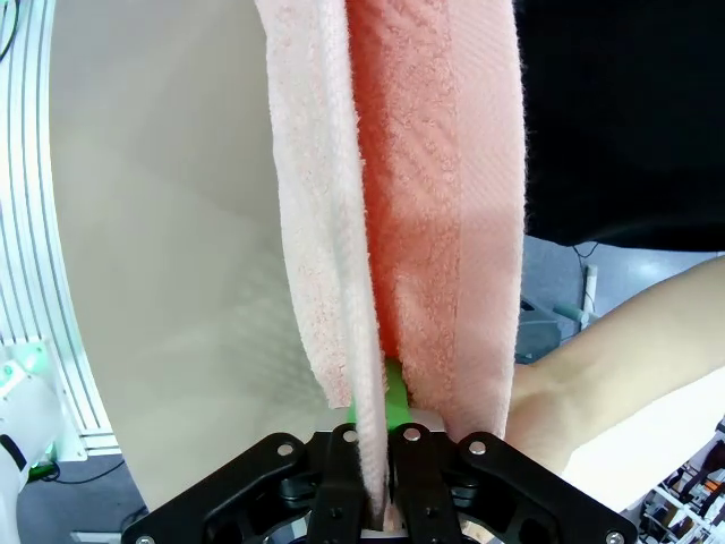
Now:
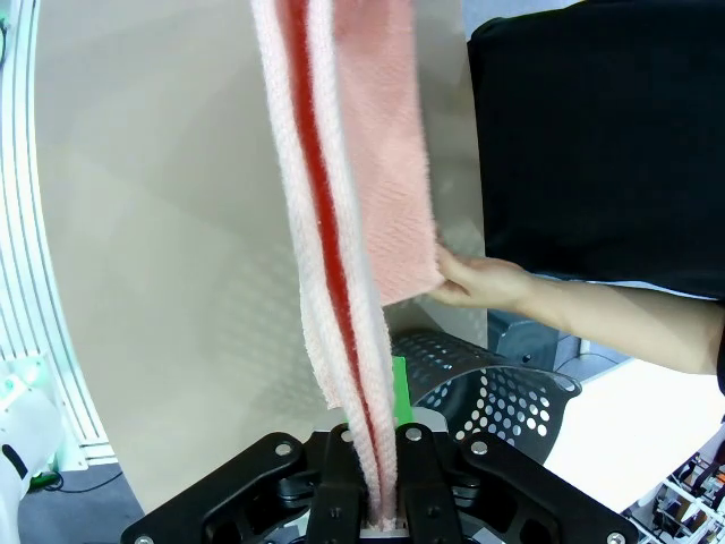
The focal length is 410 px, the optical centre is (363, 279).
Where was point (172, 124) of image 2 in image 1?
[198, 104]
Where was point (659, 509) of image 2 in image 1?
[646, 514]
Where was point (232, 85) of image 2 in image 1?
[263, 67]
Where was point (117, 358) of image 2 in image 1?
[127, 348]
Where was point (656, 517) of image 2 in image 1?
[643, 522]
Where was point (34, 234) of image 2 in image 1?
[40, 214]
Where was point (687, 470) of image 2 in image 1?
[675, 477]
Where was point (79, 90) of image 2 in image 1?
[99, 63]
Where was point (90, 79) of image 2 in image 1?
[111, 53]
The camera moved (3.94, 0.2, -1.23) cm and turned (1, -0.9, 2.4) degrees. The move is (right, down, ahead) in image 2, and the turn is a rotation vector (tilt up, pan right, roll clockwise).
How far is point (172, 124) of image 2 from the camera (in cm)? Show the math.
Same point in image 1: (198, 104)
Lens distortion: too large to triangulate
Estimated depth ≈ 43.4 cm
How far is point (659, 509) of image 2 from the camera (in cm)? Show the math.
Same point in image 1: (646, 514)
Lens distortion: too large to triangulate
Estimated depth ≈ 259.4 cm
